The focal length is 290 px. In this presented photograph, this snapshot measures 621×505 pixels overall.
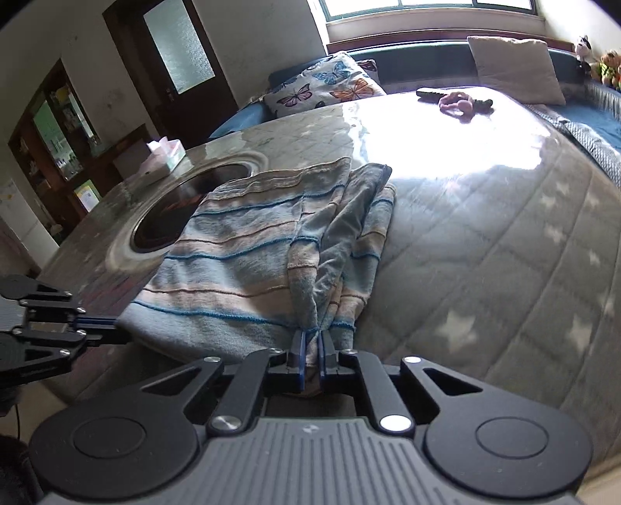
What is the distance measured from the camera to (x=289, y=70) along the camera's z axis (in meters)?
1.615

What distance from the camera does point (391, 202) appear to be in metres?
0.234

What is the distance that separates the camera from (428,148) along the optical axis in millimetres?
318

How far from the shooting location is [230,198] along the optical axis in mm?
297

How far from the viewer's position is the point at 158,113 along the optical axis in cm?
212.5

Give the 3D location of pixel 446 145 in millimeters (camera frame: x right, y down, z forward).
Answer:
(172, -156, 313)

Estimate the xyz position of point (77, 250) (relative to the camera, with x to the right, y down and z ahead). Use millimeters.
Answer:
(-560, -43, 522)

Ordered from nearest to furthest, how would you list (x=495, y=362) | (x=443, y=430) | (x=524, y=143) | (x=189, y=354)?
(x=443, y=430)
(x=495, y=362)
(x=189, y=354)
(x=524, y=143)

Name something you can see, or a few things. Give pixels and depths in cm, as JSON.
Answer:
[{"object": "quilted star-patterned table cover", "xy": [485, 249], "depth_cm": 18.8}]

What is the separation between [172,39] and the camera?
178.8cm

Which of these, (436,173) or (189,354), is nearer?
(189,354)

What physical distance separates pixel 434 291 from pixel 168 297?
19.5 cm

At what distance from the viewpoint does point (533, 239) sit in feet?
0.579

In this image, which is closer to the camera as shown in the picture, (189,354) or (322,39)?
(189,354)

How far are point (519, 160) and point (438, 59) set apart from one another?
1682 millimetres

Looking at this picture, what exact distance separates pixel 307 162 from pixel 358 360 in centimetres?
34.2

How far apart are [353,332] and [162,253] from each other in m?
0.284

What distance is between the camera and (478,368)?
0.437 feet
